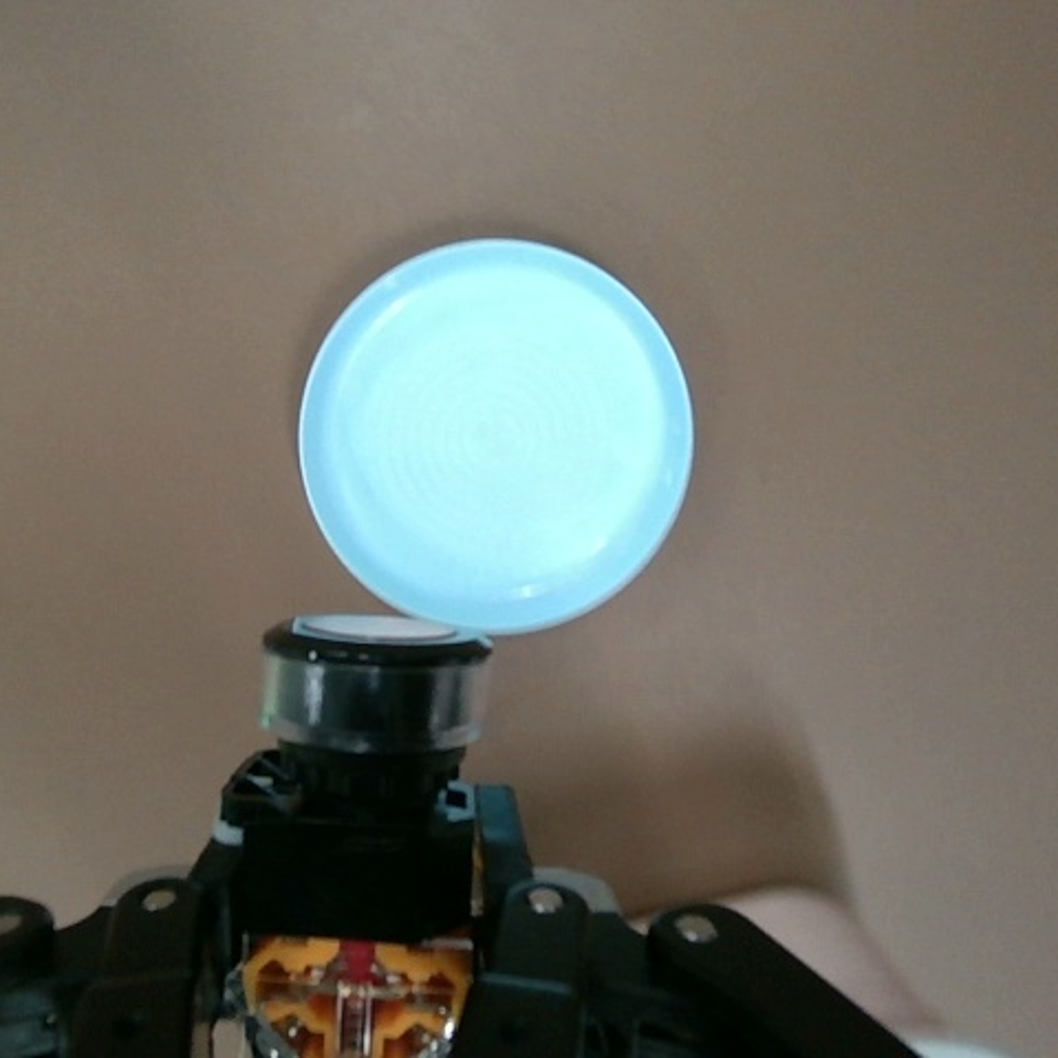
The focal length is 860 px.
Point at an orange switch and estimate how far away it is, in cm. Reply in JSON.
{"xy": [371, 702], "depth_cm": 12.5}
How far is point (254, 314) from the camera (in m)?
0.41
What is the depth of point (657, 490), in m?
0.41
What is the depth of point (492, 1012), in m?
0.09
